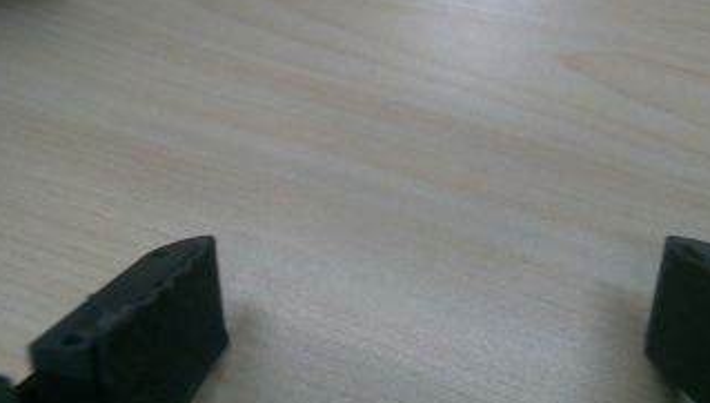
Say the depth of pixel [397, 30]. I'd estimate 14.1 cm.
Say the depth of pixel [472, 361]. I'd estimate 9.3 cm.
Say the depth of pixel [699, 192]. I'd estimate 10.9 cm.
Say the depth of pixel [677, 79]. I'd estimate 12.6 cm.
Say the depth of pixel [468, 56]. I'd estimate 13.4 cm.
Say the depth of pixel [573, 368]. I'd estimate 9.1 cm.
